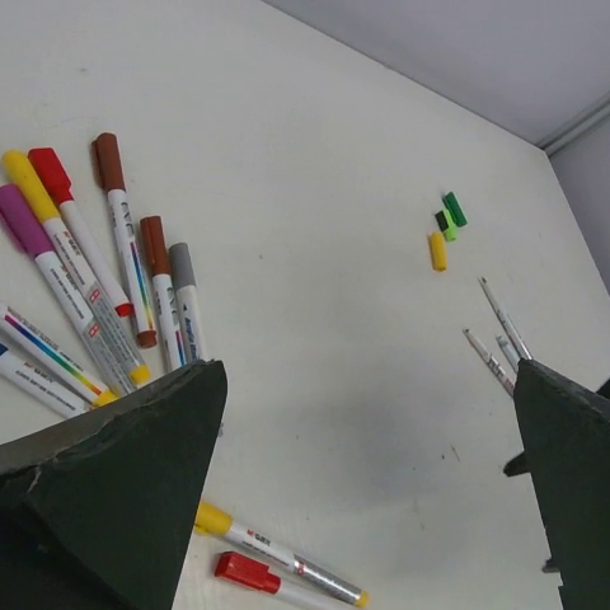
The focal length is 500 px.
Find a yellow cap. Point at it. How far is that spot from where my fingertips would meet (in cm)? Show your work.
Where the fingertips would meet: pixel (366, 370), depth ≈ 14.9 cm
Yellow cap: pixel (19, 170), depth ≈ 26.3 cm
Forward = object depth - fingertip depth = 26.3 - 14.9 = 11.4 cm
Right of the fingertips ≈ -18.5 cm
Down from the fingertips ≈ -9.2 cm
Total distance = √(forward² + right² + down²) = √(11.4² + (-18.5)² + (-9.2)²) = 23.6 cm
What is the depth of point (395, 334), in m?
0.421
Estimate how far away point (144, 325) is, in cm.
27.4
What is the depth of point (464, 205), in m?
0.599
